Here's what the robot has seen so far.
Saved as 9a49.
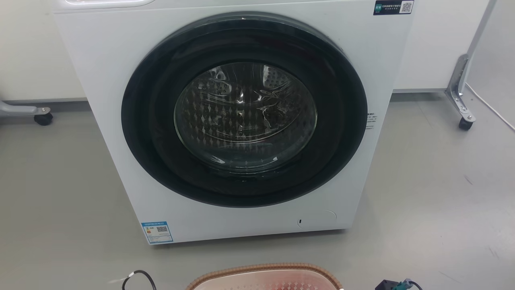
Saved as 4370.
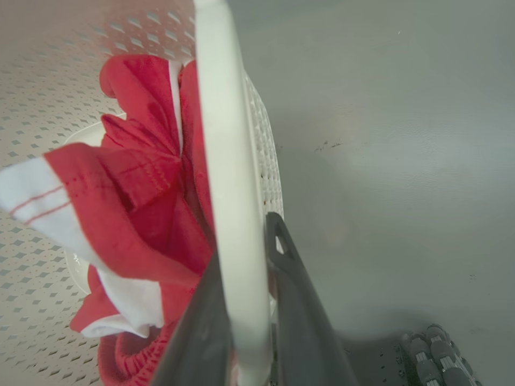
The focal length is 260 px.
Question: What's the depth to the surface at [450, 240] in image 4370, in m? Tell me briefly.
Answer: The surface at [450, 240] in image 4370 sits 0.305m from the camera.

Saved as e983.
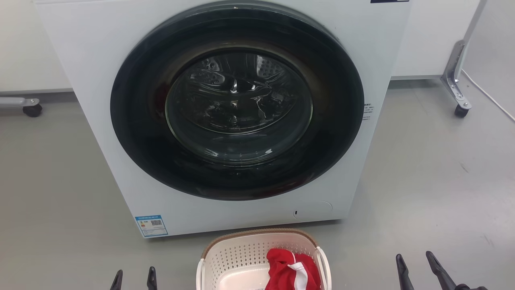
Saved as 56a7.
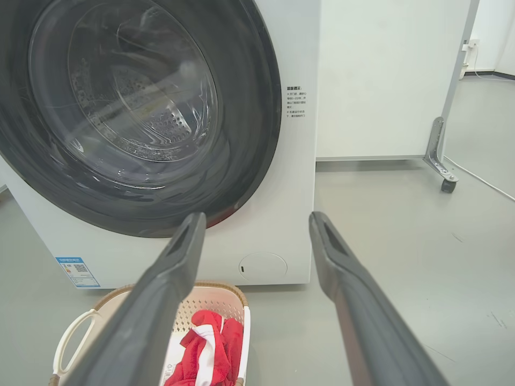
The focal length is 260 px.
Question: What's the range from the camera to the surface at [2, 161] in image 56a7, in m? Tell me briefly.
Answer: The surface at [2, 161] in image 56a7 sits 0.453m from the camera.

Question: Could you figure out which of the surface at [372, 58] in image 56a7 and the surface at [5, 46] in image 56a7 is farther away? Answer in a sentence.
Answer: From the camera's viewpoint, the farther of the surface at [372, 58] in image 56a7 and the surface at [5, 46] in image 56a7 is the surface at [372, 58] in image 56a7.

